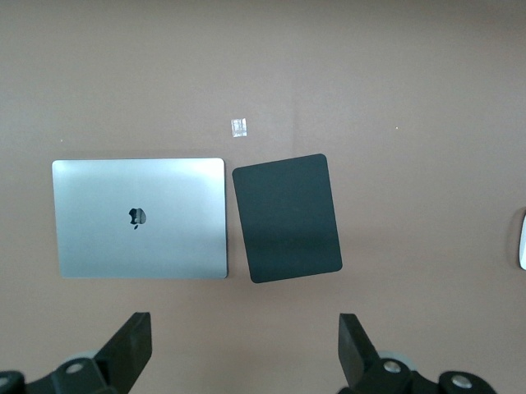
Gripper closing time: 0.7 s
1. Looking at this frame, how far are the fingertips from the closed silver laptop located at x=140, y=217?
0.441m
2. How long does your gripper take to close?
Your gripper takes 0.7 s to close.
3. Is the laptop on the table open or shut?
The laptop is shut.
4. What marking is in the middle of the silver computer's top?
A dark Apple logo
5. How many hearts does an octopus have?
Three hearts
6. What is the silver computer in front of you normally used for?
It is used for computing tasks such as typing, browsing and running programs.
